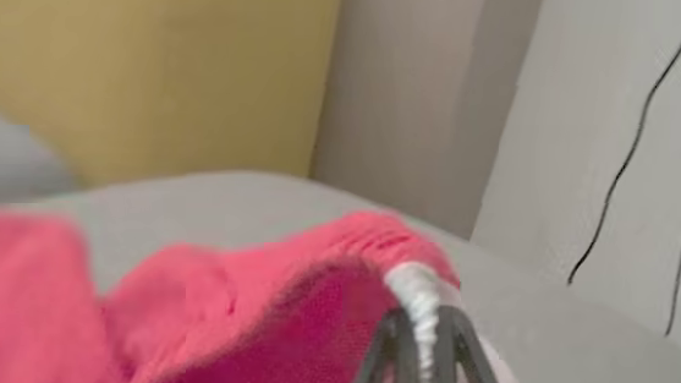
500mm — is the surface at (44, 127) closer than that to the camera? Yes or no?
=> No.
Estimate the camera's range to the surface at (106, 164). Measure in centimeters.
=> 69.4cm.
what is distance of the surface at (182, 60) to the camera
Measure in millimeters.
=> 665mm.
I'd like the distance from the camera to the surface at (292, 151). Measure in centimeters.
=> 84.9cm.
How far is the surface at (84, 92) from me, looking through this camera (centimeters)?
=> 69.0cm.
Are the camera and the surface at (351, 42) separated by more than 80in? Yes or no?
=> No.
